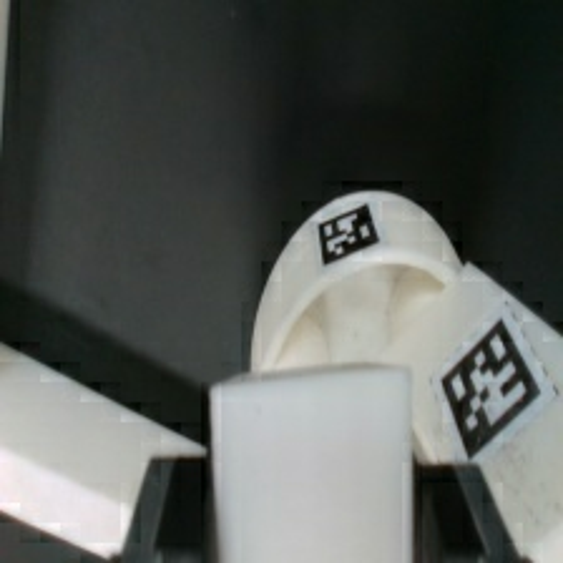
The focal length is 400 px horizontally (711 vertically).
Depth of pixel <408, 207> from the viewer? Approximately 155 millimeters
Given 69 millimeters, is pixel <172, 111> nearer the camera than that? No
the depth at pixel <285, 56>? Approximately 146 millimeters
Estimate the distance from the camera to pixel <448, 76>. Approximately 151 millimeters
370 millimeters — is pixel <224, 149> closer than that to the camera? Yes
